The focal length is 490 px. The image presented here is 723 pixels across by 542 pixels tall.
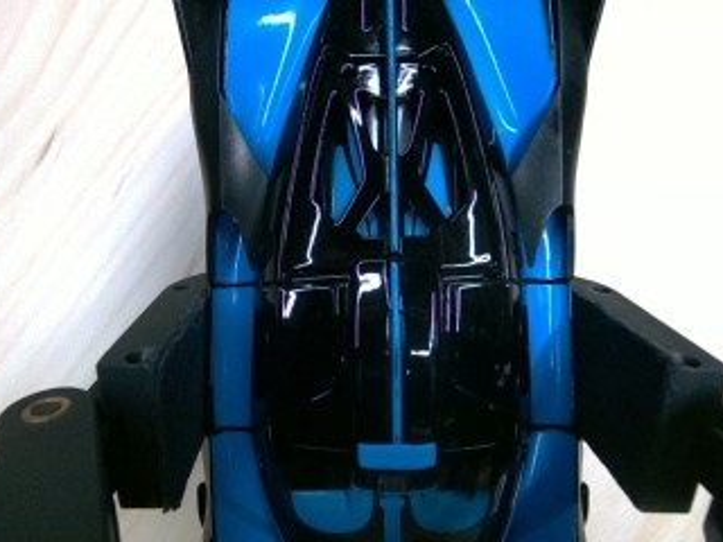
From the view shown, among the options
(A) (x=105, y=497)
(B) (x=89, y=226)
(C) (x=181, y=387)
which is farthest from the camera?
(B) (x=89, y=226)

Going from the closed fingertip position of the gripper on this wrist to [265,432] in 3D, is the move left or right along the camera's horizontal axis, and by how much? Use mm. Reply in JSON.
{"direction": "left", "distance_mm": 20}

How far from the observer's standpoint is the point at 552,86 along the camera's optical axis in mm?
77

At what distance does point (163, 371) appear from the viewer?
61 millimetres

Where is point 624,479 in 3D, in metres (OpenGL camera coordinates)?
(0.037, -0.030, -0.071)

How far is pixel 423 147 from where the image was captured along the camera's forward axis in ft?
0.255

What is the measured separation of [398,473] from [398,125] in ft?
0.175

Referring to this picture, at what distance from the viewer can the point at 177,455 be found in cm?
6.7

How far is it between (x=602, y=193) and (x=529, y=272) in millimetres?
80

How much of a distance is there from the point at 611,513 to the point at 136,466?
125 mm

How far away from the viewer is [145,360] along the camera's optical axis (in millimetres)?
61

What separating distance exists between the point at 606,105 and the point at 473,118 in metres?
0.090

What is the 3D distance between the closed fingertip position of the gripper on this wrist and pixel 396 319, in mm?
40

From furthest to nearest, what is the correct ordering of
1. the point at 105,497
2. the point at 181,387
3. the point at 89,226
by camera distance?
the point at 89,226 → the point at 181,387 → the point at 105,497

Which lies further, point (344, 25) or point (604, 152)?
point (604, 152)

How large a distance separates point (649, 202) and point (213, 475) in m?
0.135

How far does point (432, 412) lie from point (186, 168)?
0.348 feet

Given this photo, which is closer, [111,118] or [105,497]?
[105,497]

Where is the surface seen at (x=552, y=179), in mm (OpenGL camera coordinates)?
(30, 14, -78)

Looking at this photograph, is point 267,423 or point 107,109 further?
point 107,109

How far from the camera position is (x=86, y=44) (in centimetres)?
14.6

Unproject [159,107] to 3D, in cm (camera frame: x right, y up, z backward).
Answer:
(-6.1, 4.9, -14.4)

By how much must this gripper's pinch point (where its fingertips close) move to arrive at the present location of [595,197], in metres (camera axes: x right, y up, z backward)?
(0.062, 0.028, -0.029)

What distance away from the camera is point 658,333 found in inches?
2.75

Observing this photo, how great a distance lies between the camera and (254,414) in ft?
0.252

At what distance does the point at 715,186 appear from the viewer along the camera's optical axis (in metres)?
0.143

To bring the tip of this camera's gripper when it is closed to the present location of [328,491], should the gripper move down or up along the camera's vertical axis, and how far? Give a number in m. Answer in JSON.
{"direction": "down", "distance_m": 0.027}
